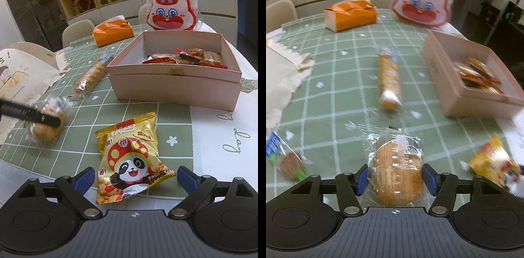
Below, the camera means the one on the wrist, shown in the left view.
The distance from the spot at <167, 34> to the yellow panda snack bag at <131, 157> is 32 cm.
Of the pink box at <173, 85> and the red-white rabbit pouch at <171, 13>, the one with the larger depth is the red-white rabbit pouch.
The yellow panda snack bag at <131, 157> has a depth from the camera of 14 cm.
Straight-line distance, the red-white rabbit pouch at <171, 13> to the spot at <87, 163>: 55 cm.
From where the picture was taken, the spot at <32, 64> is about 38 cm away.
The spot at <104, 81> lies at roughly 32 cm from the camera.
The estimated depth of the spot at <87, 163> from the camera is 19 cm.
